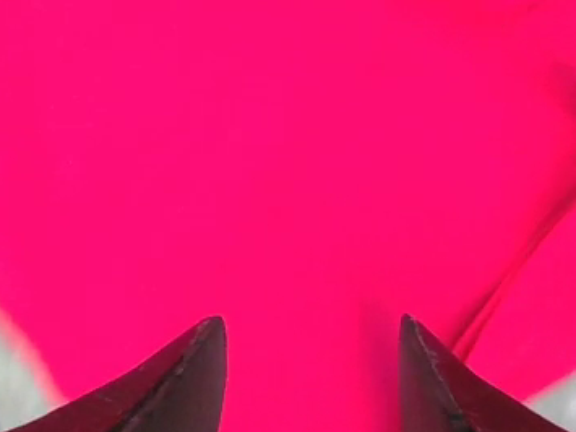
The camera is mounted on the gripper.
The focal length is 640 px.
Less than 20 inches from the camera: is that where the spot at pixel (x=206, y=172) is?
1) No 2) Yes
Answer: 2) Yes
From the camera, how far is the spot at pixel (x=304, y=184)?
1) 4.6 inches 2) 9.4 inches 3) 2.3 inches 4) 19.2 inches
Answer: 2) 9.4 inches
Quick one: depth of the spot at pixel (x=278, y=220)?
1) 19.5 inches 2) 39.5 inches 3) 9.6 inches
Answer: 3) 9.6 inches
